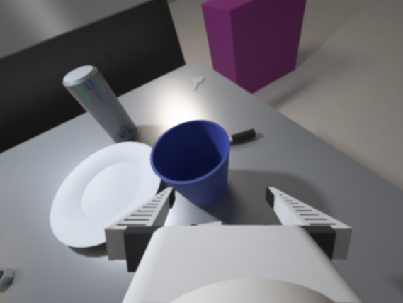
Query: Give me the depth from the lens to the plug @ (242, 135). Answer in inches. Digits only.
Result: 11.7
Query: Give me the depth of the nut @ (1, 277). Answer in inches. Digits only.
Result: 10.0
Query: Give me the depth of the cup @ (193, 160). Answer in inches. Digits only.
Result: 10.7
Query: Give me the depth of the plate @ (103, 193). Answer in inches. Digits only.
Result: 11.8
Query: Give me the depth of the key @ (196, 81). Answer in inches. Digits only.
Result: 17.8
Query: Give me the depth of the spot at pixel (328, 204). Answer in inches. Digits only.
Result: 8.5
